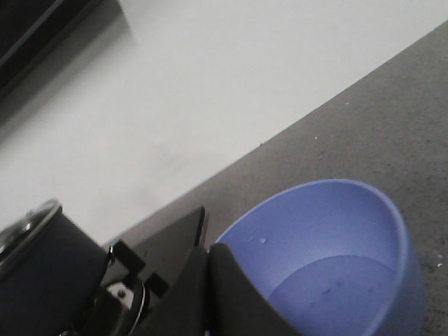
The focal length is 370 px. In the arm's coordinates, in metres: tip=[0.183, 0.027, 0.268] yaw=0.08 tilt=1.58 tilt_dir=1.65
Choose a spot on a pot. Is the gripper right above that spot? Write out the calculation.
Pot: pixel (19, 286)
Going straight down, the gripper lands: below the image
Error right in the image ≈ -0.216 m
Error up in the image ≈ 0.176 m
Image right, in the arm's axes = (cos(yaw), sin(yaw)) = (cos(0.08), sin(0.08)) = (0.997, 0.080)
Image up, in the arm's axes = (-sin(yaw), cos(yaw)) = (-0.080, 0.997)
Move = error right × image right + error up × image up = -0.216 × (0.997, 0.080) + 0.176 × (-0.080, 0.997) = (-0.229, 0.158) m
New position = tip + move = (0.183, 0.027) + (-0.229, 0.158) = (-0.046, 0.185) m
Length of the move = √((-0.229)² + 0.158²) = 0.278 m
Lined up (within 0.02 m)? 0.278 ≥ 0.02, so no
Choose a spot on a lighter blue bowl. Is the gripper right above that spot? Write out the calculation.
Lighter blue bowl: pixel (327, 270)
Going straight down, the gripper lands: below the image
Error right in the image ≈ 0.009 m
Error up in the image ≈ 0.128 m
Image right, in the arm's axes = (cos(yaw), sin(yaw)) = (cos(0.08), sin(0.08)) = (0.997, 0.080)
Image up, in the arm's axes = (-sin(yaw), cos(yaw)) = (-0.080, 0.997)
Move = error right × image right + error up × image up = 0.009 × (0.997, 0.080) + 0.128 × (-0.080, 0.997) = (-0.001, 0.128) m
New position = tip + move = (0.183, 0.027) + (-0.001, 0.128) = (0.182, 0.155) m
Length of the move = √((-0.001)² + 0.128²) = 0.128 m
Lined up (within 0.02 m)? 0.128 ≥ 0.02, so no
